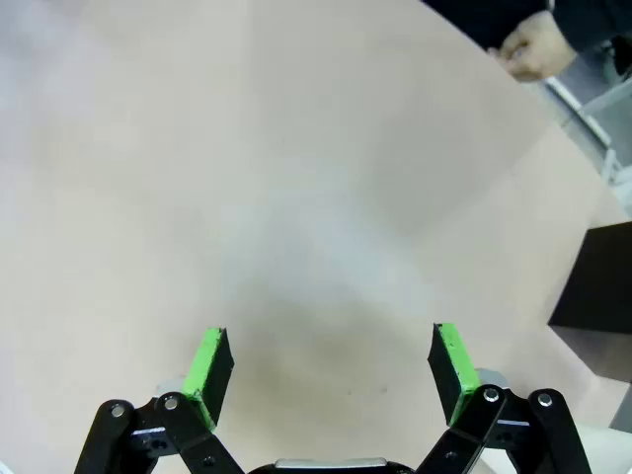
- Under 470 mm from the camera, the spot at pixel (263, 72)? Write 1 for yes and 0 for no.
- 1
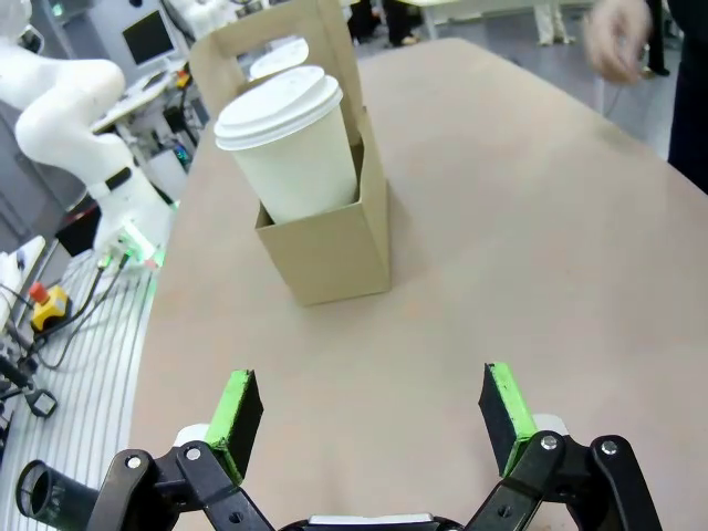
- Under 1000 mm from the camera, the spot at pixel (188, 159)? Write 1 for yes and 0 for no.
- 0
